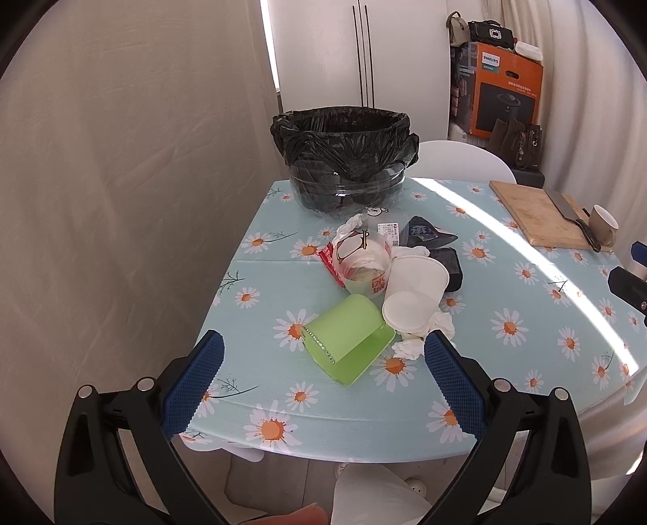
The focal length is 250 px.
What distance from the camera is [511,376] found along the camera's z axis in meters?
0.225

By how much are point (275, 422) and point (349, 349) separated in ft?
0.397

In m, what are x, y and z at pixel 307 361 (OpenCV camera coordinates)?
(-0.018, 0.121, 0.288)

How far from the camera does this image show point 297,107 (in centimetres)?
126.2

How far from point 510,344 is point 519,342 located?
0.019m

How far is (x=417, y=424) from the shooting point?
8.48 inches

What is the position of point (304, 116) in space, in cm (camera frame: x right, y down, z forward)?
(-4.0, -32.0, 47.9)

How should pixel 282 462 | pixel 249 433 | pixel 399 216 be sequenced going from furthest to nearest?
1. pixel 282 462
2. pixel 399 216
3. pixel 249 433

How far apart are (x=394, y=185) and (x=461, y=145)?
0.393m

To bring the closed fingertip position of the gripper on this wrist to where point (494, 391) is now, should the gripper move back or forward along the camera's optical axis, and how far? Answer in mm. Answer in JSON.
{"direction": "back", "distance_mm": 71}

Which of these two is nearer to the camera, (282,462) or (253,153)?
(282,462)

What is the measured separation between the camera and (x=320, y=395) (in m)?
0.255

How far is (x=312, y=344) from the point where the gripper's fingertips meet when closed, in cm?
14.9

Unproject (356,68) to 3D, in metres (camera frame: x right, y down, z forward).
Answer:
(0.185, -1.073, 1.053)

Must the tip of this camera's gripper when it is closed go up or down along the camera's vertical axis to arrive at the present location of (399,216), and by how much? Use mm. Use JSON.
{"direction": "up", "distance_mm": 102}

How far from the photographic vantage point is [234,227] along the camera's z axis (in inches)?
33.33

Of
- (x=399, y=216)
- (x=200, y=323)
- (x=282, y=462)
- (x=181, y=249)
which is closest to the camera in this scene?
(x=399, y=216)

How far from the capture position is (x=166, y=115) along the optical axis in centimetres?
43.8

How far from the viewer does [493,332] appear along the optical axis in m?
0.276

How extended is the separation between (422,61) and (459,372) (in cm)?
153.6

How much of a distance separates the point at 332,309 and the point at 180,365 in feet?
0.728

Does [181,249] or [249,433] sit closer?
[249,433]

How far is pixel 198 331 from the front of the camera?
62.6 cm

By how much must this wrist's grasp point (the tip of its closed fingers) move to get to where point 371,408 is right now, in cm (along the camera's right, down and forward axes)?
(5.4, 12.6, 10.8)

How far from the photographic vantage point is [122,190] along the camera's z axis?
35.6 cm

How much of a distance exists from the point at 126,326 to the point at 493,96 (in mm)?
1620

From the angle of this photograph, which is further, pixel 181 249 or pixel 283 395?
pixel 181 249
